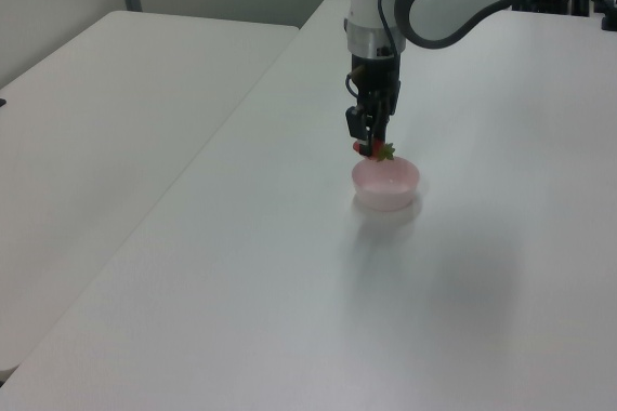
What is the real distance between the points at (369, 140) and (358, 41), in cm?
17.2
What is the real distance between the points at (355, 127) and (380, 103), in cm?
5.5
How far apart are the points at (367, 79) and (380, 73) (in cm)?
2.2
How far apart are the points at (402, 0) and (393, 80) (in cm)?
18.1
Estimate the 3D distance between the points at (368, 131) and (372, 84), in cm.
8.3
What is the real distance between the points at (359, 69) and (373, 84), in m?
0.031
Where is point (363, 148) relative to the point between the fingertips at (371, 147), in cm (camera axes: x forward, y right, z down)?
-3.5, -1.8, 0.3
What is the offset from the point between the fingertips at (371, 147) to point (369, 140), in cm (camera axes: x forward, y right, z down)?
-4.2, -0.9, -1.0
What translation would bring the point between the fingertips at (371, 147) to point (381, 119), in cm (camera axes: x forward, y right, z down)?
-1.2, 1.4, -4.6
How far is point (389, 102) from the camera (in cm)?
105.4
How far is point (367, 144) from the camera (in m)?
1.060
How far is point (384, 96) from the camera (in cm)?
103.8
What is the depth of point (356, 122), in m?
1.004
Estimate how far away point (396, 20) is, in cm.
93.0
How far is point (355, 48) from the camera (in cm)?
96.4
